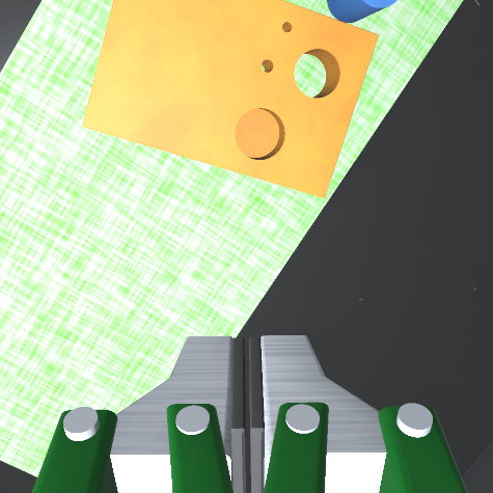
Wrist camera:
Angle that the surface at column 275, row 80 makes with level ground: 0°
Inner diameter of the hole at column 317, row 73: 0.03 metres
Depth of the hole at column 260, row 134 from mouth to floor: 0.02 metres
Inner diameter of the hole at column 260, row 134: 0.04 metres
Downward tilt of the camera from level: 75°
